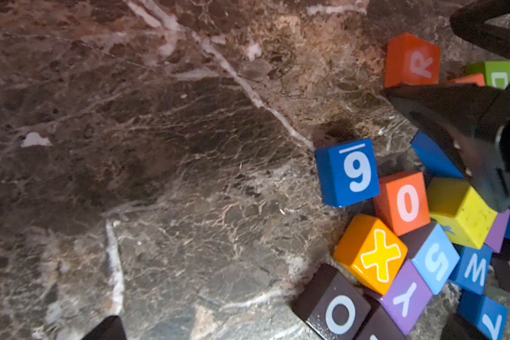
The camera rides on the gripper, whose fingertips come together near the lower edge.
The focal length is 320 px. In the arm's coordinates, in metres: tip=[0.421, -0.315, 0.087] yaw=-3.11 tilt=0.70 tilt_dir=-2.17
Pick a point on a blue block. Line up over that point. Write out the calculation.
Blue block: at (479, 308)
Where the gripper would land: (219, 272)
Offset right in the image ≈ 0.170 m
Offset up in the image ≈ -0.038 m
Image right, in the arm's axes = (cos(yaw), sin(yaw)) = (cos(-3.11), sin(-3.11)) = (-1.000, -0.032)
Image up, in the arm's axes = (-sin(yaw), cos(yaw)) = (0.032, -1.000)
Move = offset right * image right + offset up * image up = 0.170 * (-1.000, -0.032) + (-0.038) * (0.032, -1.000) = (-0.171, 0.033) m
Target = tip + move = (0.421, -0.315) + (-0.171, 0.033) = (0.250, -0.282) m
Distance to move = sqrt((-0.171)^2 + 0.033^2) = 0.174 m
Lined up to begin with (within 0.02 m)? 0.174 >= 0.02, so no
